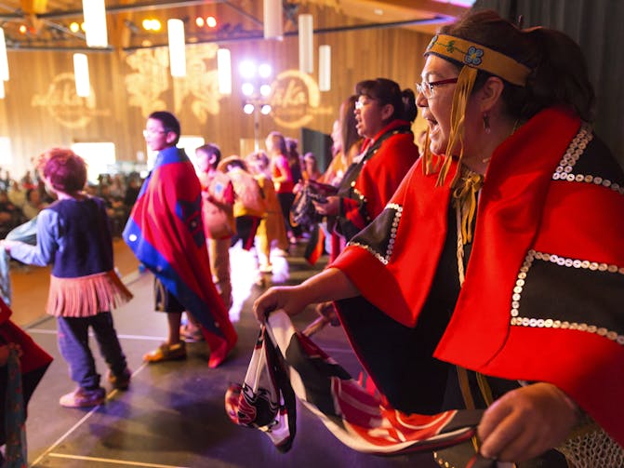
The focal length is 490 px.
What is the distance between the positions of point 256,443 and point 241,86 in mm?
10361

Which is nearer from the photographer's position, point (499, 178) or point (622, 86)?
point (499, 178)

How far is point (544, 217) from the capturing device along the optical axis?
849 mm

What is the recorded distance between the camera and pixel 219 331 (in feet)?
9.58

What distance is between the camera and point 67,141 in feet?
39.5

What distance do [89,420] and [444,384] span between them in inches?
74.7

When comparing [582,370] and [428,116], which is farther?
[428,116]

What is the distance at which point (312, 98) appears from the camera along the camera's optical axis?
11095 millimetres

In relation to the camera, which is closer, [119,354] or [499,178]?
[499,178]

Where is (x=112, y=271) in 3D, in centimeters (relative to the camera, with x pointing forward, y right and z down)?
(251, -101, 19)

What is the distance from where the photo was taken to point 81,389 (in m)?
2.47

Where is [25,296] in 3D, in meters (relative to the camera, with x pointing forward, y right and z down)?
(4.05, -2.35, 0.51)

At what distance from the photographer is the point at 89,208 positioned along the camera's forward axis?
2.39 meters

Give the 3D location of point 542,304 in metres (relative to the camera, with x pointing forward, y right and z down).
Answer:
(0.78, 0.37, 0.11)

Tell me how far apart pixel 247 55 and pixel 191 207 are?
374 inches

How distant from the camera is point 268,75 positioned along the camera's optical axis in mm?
11098

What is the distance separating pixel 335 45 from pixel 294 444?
1014cm

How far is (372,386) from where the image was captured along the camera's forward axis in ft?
7.13

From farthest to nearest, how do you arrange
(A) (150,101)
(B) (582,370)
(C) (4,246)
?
1. (A) (150,101)
2. (C) (4,246)
3. (B) (582,370)

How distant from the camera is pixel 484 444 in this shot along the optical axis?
0.62 m

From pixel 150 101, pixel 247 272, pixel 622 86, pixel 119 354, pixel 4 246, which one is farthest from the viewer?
pixel 150 101

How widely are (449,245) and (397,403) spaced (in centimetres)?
43

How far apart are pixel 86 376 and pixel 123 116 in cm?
1069
